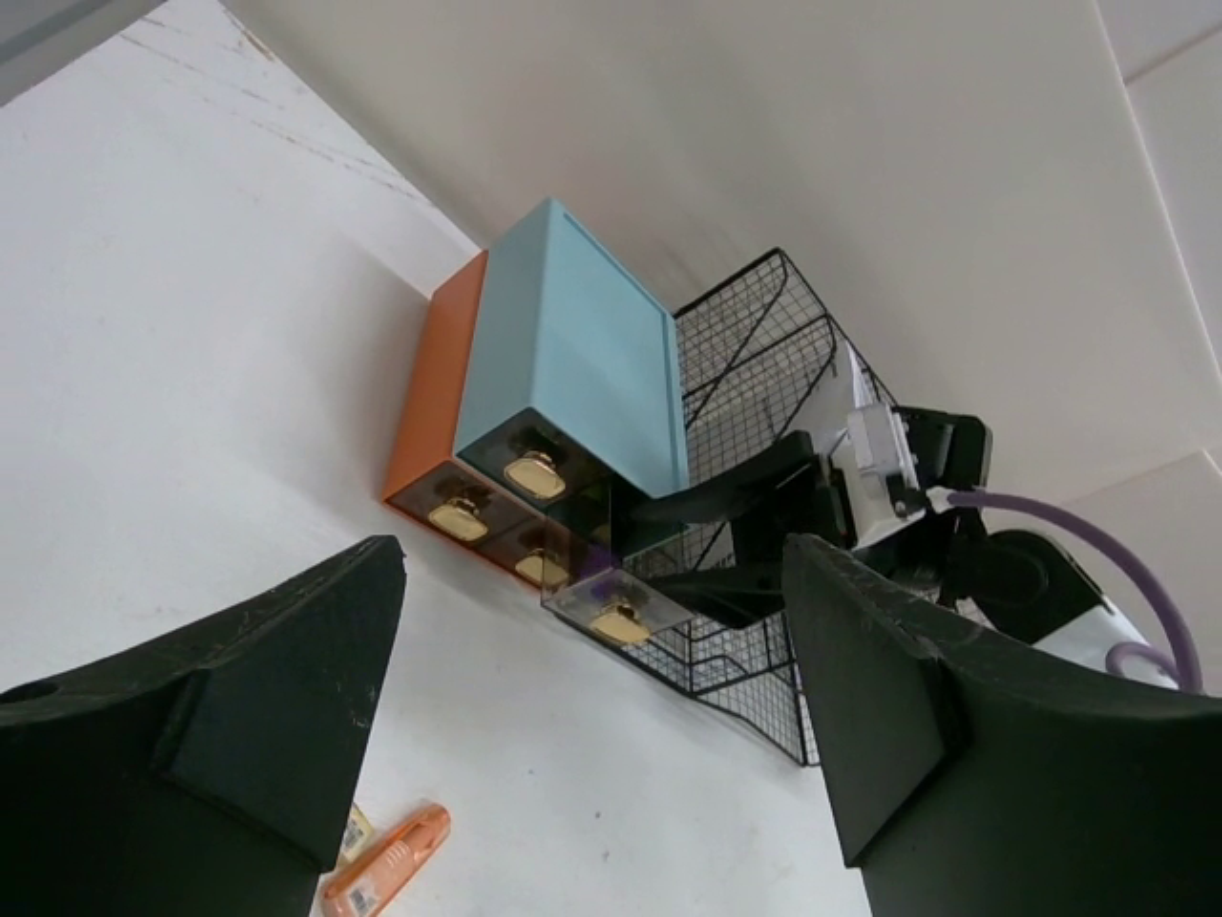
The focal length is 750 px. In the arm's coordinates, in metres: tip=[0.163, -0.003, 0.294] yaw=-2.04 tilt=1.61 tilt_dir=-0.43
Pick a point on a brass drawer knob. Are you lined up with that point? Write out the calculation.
Brass drawer knob: at (531, 472)
Spot straight below the gripper: (35, 839)
Error right in the image ≈ 0.137 m
Error up in the image ≈ 0.217 m
Image right, in the arm's axes = (cos(yaw), sin(yaw)) = (cos(-2.04), sin(-2.04)) = (-0.452, -0.892)
Image up, in the arm's axes = (-sin(yaw), cos(yaw)) = (0.892, -0.452)
Move = error right × image right + error up × image up = 0.137 × (-0.452, -0.892) + 0.217 × (0.892, -0.452) = (0.132, -0.220) m
Target = tip + move = (0.163, -0.003) + (0.132, -0.220) = (0.295, -0.223) m
Length of the move = √(0.132² + (-0.220)²) = 0.257 m
Lined up (within 0.02 m)? 0.257 ≥ 0.02, so no
